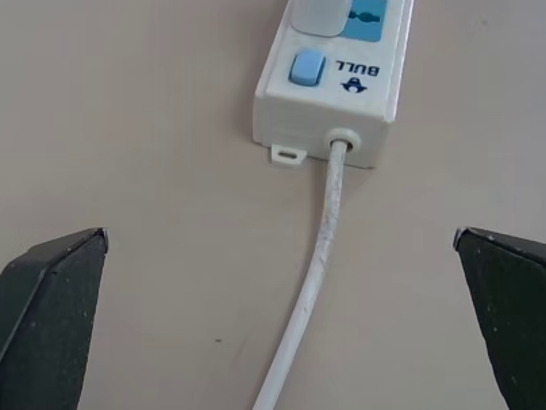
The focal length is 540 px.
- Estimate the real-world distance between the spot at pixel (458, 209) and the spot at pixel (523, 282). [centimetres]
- 16.2 cm.
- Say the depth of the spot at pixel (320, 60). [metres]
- 0.230 m.
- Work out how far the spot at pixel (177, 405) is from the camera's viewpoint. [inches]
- 7.1 in.
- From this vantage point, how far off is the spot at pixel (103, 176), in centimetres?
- 23.3 cm.
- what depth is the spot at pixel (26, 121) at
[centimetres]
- 24.9 cm.
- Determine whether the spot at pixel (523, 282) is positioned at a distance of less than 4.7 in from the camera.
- Yes.
